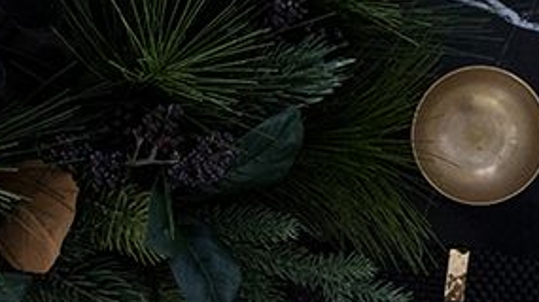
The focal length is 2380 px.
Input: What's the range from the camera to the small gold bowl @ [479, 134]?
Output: 154.0 cm
